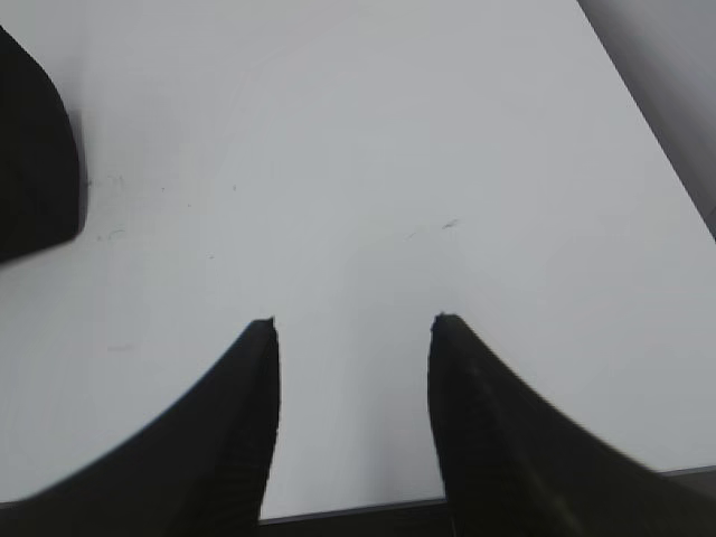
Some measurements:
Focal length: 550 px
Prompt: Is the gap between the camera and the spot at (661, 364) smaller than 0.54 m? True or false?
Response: true

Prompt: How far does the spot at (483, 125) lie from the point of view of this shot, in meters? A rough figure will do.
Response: about 0.42 m

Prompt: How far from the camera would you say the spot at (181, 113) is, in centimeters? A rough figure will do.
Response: about 45 cm

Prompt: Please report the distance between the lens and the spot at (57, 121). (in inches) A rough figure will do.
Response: about 16 in

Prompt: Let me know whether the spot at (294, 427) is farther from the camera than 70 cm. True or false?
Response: false

